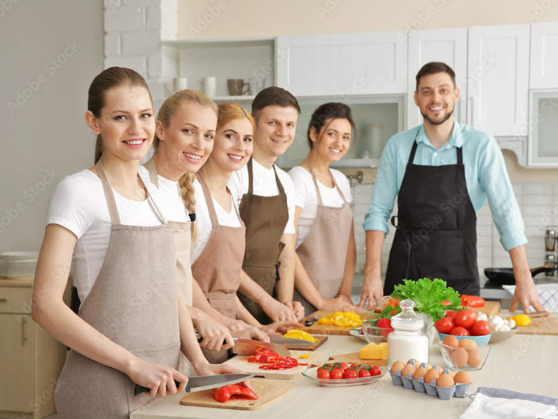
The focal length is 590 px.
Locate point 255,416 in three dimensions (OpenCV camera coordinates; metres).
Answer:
(-0.05, 0.44, 1.24)

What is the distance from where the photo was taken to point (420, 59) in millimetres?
3434

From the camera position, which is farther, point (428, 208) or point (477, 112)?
point (477, 112)

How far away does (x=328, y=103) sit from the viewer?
2828mm

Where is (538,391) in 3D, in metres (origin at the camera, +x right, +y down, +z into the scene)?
(0.62, 0.43, 1.39)

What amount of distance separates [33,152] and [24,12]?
1.00 m

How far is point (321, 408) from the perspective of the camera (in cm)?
127

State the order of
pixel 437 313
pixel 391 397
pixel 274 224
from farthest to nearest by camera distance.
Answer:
pixel 274 224 > pixel 437 313 > pixel 391 397

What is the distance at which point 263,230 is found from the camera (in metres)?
2.39

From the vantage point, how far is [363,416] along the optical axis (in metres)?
1.22

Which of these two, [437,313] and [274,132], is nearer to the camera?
[437,313]

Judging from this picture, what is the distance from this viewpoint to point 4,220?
428 centimetres

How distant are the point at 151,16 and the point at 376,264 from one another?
2.34 meters

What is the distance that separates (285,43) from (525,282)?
208cm

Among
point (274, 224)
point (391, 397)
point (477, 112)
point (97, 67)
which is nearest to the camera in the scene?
point (391, 397)

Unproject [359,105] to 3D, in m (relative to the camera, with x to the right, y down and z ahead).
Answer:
(0.49, -0.63, 3.58)

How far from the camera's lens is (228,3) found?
13.4ft

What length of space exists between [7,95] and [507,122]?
342 centimetres

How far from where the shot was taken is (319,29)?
3926 mm

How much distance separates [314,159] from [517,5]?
1.83m

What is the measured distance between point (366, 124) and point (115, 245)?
2.51m

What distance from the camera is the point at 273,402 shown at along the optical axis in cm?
130

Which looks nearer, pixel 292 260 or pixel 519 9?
pixel 292 260
